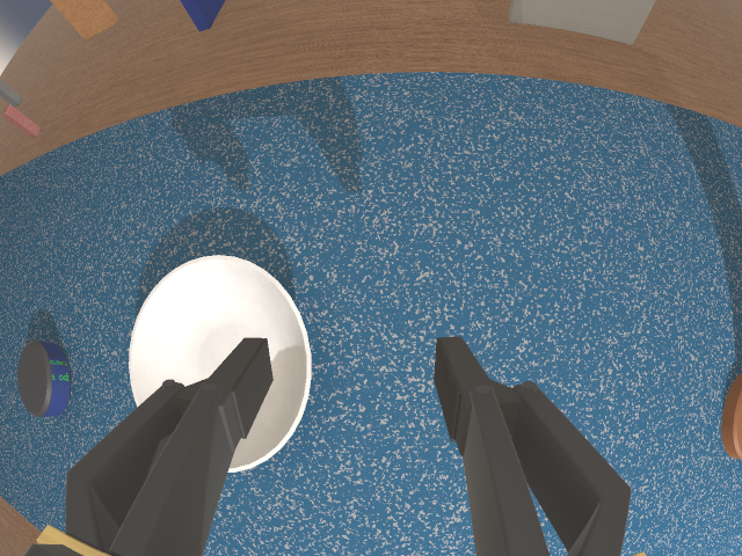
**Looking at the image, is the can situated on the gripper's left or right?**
Left

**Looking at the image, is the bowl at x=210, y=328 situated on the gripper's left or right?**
Left

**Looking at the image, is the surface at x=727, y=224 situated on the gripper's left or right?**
Right

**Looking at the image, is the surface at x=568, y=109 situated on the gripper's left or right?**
Right

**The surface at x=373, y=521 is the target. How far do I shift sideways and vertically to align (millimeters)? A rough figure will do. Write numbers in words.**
Ten millimetres right, one hundred sixty-one millimetres down

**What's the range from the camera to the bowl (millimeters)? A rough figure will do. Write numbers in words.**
Two hundred sixty-one millimetres

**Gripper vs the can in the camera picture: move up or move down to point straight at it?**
Down

